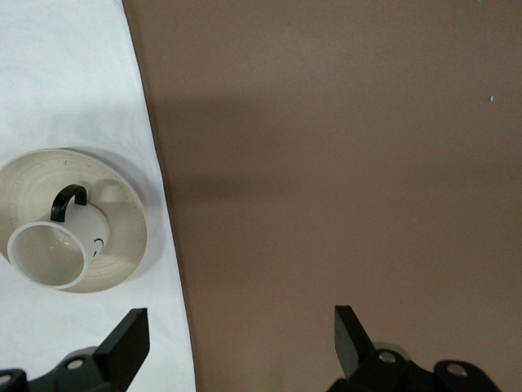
- Does reaching the gray plate @ (122, 237) mean moving the hand left or right?
- Left
- How far are the gripper fingertips from the mug @ (52, 248)?
- About 42.2 cm
- what is distance of the gray plate @ (122, 237) to the camera
- About 48.1 cm
